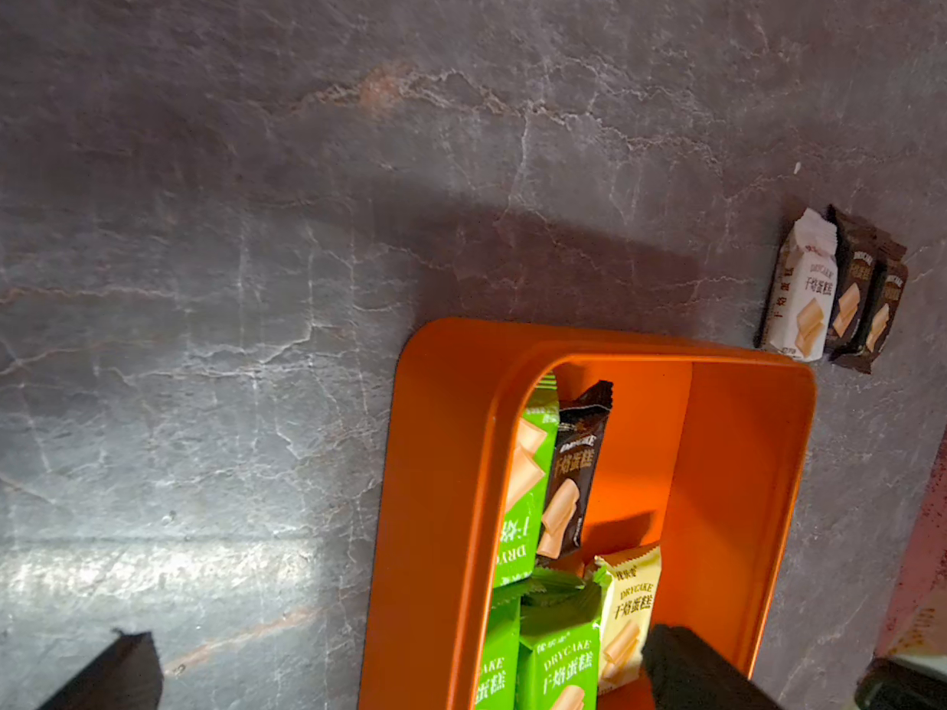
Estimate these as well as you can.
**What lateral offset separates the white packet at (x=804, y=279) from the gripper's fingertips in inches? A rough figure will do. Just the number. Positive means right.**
9

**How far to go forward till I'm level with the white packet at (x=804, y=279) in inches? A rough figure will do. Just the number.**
9

